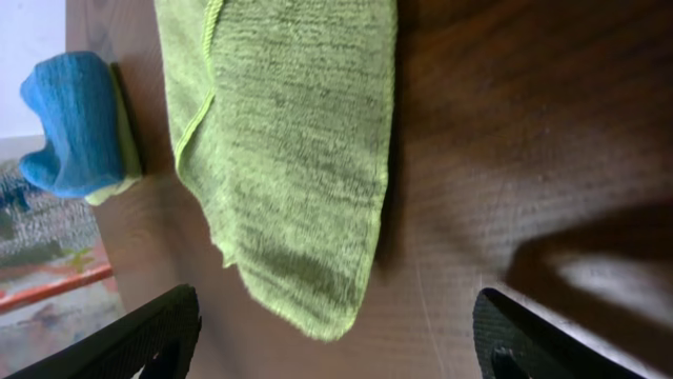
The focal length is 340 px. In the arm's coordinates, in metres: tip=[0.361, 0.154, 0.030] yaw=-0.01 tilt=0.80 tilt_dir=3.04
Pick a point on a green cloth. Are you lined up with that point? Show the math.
Green cloth: at (279, 64)
Going straight down, the gripper lands at: (419, 255)
Error right in the picture ≈ -0.063 m
Error up in the picture ≈ 0.063 m
Picture right, in the arm's axes = (cos(yaw), sin(yaw)) = (cos(-0.01), sin(-0.01)) = (1.000, -0.010)
Picture up, in the arm's axes = (-sin(yaw), cos(yaw)) = (0.010, 1.000)
Move = error right × picture right + error up × picture up = -0.063 × (1.000, -0.010) + 0.063 × (0.010, 1.000) = (-0.062, 0.064) m
New position = tip + move = (0.361, 0.154) + (-0.062, 0.064) = (0.299, 0.218) m
Distance to move = √((-0.062)² + 0.064²) = 0.089 m
Lined up (within 0.02 m)? 0.089 ≥ 0.02, so no
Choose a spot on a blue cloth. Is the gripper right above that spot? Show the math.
Blue cloth: at (76, 166)
Going straight down, the gripper lands at: (419, 255)
Error right in the picture ≈ -0.356 m
Error up in the picture ≈ -0.035 m, ignoring height (the point only appears above the landing spot because of the viewpoint)
Picture right, in the arm's axes = (cos(yaw), sin(yaw)) = (cos(-0.01), sin(-0.01)) = (1.000, -0.010)
Picture up, in the arm's axes = (-sin(yaw), cos(yaw)) = (0.010, 1.000)
Move = error right × picture right + error up × picture up = -0.356 × (1.000, -0.010) + (-0.035) × (0.010, 1.000) = (-0.356, -0.031) m
New position = tip + move = (0.361, 0.154) + (-0.356, -0.031) = (0.005, 0.123) m
Distance to move = √((-0.356)² + (-0.031)²) = 0.357 m
Lined up (within 0.02 m)? 0.357 ≥ 0.02, so no
